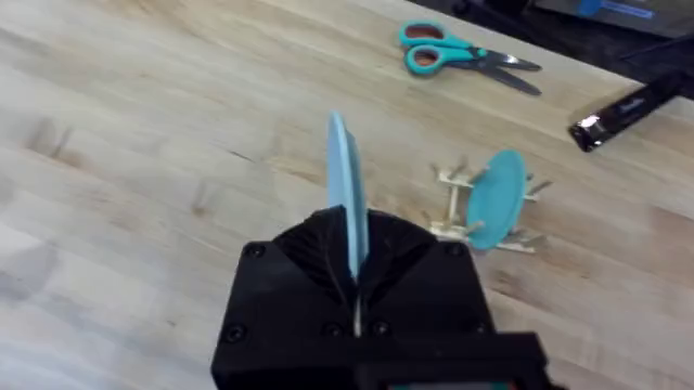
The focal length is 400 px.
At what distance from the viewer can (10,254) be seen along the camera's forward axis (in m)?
0.46

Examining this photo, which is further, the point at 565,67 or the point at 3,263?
the point at 565,67

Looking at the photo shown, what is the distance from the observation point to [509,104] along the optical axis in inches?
21.66

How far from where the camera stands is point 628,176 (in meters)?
0.53

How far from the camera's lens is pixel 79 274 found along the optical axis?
454mm

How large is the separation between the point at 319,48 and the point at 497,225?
342mm

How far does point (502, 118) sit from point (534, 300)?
241 mm

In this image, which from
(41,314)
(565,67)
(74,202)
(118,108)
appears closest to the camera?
(41,314)

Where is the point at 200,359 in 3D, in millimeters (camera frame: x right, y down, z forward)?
(-167, 187, 436)

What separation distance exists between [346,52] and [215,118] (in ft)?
0.67

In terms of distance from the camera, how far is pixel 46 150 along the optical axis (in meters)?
0.49

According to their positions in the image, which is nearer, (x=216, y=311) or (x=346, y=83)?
(x=216, y=311)

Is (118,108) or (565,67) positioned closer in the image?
(118,108)

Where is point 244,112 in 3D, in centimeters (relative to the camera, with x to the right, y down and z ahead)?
(-14.2, -10.2, 52.5)

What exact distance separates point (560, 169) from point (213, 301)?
1.533 ft

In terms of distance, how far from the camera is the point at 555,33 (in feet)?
5.56

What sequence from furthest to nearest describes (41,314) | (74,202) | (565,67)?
1. (565,67)
2. (74,202)
3. (41,314)

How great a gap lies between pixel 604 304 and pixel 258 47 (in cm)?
55.7

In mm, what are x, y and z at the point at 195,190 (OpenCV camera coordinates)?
(-193, 1, 491)

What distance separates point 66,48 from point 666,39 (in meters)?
2.15

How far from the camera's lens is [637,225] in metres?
0.51

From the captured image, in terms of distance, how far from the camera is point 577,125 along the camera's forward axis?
53.2cm

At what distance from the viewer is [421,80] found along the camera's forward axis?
0.55m
